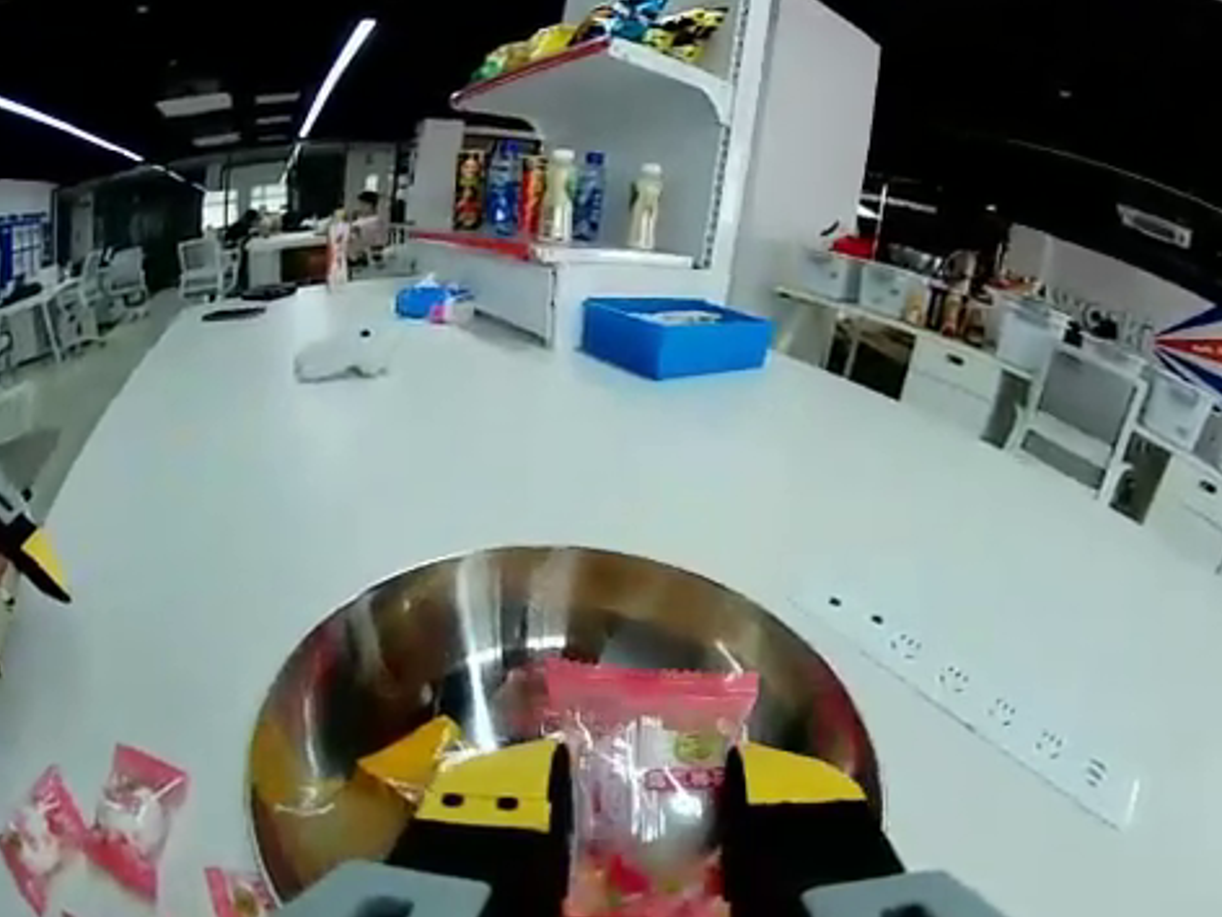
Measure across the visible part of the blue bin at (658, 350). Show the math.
True size ≈ 31.5 cm
Edges: (583, 339), (770, 339)
Size in the image = 770 - 583 = 187 px
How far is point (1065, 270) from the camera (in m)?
4.640
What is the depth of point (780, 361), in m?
1.004
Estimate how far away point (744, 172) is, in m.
0.943
